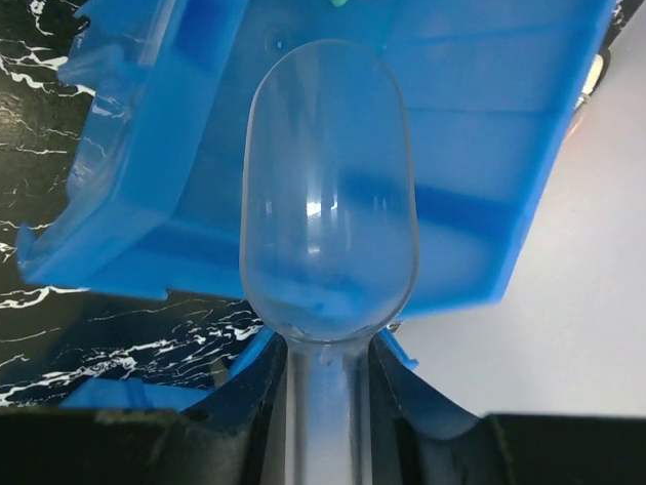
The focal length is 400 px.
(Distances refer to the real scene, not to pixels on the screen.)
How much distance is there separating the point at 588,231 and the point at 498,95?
417 millimetres

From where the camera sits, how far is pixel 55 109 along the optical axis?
0.644 feet

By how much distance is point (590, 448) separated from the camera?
30 mm

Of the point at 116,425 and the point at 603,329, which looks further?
the point at 603,329

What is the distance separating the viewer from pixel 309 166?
12.4cm

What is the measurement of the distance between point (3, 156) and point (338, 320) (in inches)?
7.56

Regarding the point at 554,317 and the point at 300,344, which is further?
the point at 554,317

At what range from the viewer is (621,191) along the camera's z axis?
1.549 ft

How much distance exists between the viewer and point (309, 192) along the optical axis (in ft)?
0.402

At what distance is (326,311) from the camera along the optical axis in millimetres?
117

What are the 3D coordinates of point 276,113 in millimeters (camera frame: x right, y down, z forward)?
(-15, -41, 127)

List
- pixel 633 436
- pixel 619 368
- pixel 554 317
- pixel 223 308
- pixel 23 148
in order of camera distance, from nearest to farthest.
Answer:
pixel 633 436 → pixel 23 148 → pixel 223 308 → pixel 619 368 → pixel 554 317

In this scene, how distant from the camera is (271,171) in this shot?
12.6 centimetres

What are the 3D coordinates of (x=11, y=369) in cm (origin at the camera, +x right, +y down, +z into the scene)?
(-22.4, 9.1, 28.6)

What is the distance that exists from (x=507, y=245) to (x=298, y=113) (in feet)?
0.362

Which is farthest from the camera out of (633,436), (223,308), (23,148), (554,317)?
(554,317)

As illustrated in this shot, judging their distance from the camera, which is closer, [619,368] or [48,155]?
[48,155]

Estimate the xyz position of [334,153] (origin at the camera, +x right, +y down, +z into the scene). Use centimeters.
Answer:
(0.4, -2.7, 12.4)

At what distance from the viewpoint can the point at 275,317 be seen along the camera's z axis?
114 mm

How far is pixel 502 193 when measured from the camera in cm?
17.8

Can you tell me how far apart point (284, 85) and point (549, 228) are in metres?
0.517

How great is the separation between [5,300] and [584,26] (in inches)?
13.16

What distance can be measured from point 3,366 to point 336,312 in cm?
28.9
